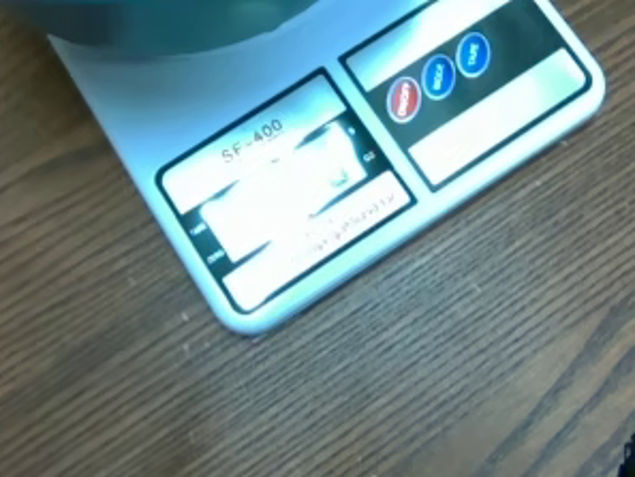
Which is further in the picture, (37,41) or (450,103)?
(37,41)

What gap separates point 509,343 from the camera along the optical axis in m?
0.23

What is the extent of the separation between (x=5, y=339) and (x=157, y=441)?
6.4cm

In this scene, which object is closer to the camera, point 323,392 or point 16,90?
point 323,392

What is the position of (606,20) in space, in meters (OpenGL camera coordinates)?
(0.107, 0.081, -0.252)

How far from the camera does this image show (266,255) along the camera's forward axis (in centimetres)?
22.3

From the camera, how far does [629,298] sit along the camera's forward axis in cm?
22.9

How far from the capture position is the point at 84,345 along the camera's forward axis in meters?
0.24

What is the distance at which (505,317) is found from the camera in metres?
0.23

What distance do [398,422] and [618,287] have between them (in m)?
0.09

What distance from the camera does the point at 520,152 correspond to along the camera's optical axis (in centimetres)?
22.8

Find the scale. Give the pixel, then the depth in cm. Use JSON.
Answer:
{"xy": [373, 144], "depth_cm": 22.8}

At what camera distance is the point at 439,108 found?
0.23 metres

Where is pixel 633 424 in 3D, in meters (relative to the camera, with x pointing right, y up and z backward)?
(0.098, -0.058, -0.220)

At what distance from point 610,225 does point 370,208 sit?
0.08 metres

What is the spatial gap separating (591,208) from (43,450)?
0.20m

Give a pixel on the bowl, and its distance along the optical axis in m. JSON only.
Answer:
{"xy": [180, 7], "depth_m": 0.161}

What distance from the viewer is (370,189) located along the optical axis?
0.23 m
